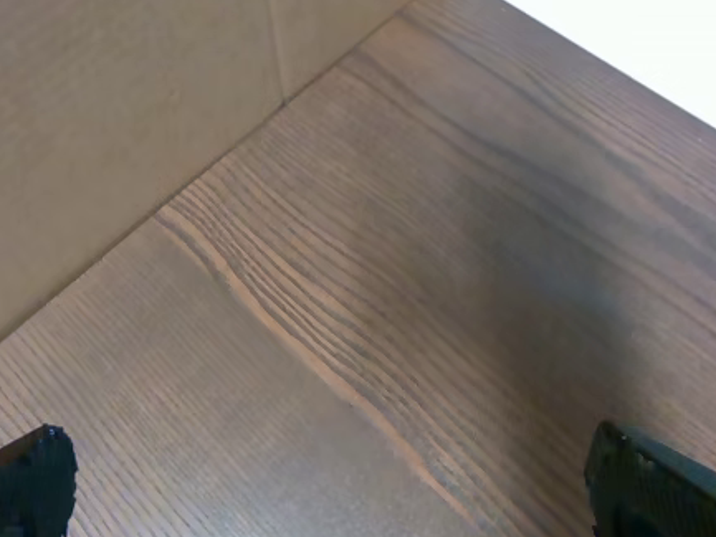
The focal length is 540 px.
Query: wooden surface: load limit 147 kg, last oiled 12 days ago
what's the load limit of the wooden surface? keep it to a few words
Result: 147 kg
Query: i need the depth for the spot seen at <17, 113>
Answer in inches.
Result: 9.6in
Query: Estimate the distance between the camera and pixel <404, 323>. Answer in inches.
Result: 14.2in
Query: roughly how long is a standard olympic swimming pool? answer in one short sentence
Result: an olympic swimming pool is 50 metres long.
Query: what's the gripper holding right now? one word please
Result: nothing
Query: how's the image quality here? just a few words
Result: a bit soft, but clear enough
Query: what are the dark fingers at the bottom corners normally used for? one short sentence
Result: they're used for gripping and picking things up.
